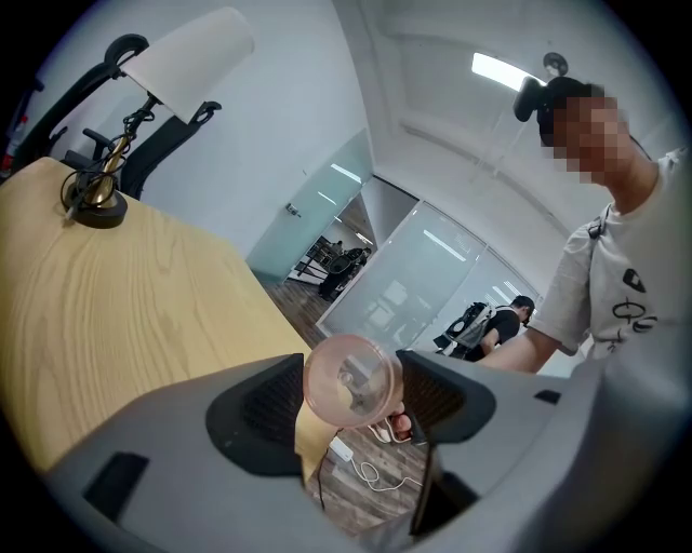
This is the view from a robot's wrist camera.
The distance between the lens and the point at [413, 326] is 6 feet.
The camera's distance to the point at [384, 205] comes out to 10 feet.
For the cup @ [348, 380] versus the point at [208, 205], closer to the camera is the cup @ [348, 380].
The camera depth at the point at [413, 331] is 6 feet.
